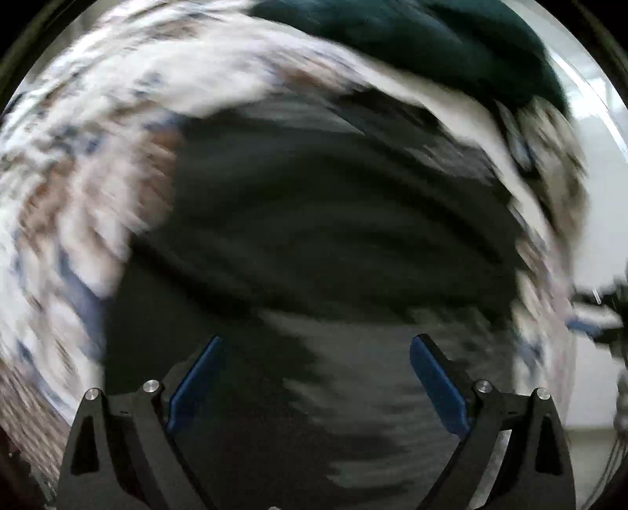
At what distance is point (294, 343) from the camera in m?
0.176

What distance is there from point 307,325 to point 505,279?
10.25 inches

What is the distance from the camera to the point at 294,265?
0.612ft

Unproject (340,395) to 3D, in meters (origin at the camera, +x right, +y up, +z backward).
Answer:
(0.018, -0.106, -0.172)

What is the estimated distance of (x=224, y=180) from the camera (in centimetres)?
19.5

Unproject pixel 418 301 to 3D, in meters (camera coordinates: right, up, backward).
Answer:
(0.093, -0.035, -0.205)

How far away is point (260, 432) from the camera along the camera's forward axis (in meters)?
0.151

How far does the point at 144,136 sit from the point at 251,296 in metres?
0.230

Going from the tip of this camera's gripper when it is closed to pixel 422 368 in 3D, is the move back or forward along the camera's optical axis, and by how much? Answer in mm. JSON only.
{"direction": "back", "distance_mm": 37}

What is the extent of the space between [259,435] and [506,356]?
11.64 inches

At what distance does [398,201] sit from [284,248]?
0.401 feet

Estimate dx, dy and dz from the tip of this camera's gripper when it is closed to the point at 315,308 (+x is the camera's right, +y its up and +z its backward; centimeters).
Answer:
(-0.1, -0.1, -5.3)

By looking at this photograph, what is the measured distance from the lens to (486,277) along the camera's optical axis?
0.763 ft

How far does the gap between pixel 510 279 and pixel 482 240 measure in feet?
0.247

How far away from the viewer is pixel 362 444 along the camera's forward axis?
16.4 centimetres

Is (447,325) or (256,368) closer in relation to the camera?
(256,368)

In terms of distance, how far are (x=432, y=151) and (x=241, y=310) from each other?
281 millimetres

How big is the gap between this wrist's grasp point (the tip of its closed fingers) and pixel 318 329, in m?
0.053

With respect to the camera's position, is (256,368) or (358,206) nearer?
(256,368)

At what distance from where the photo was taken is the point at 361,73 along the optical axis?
0.283 meters

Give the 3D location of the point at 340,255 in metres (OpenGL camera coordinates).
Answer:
(0.020, 0.006, -0.197)

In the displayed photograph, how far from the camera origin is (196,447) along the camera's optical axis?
13.7 cm

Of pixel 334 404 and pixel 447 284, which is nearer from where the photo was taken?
pixel 334 404

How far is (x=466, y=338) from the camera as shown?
210mm

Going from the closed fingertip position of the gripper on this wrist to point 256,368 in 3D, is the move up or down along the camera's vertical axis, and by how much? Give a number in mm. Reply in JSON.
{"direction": "down", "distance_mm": 45}
